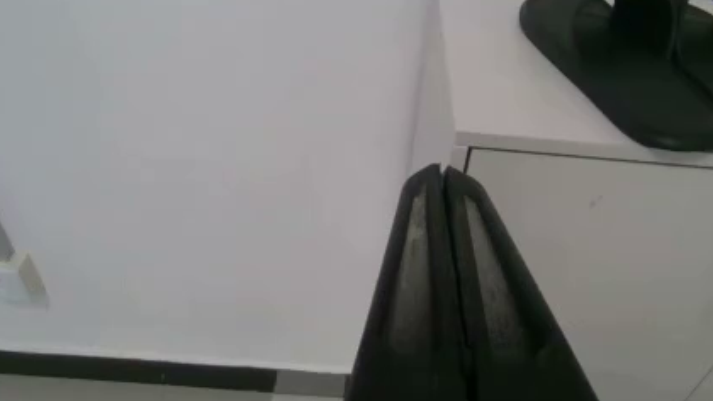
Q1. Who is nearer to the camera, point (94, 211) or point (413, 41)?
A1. point (413, 41)

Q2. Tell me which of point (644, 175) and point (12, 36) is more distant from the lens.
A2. point (12, 36)

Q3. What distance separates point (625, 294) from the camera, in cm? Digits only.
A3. 27.3

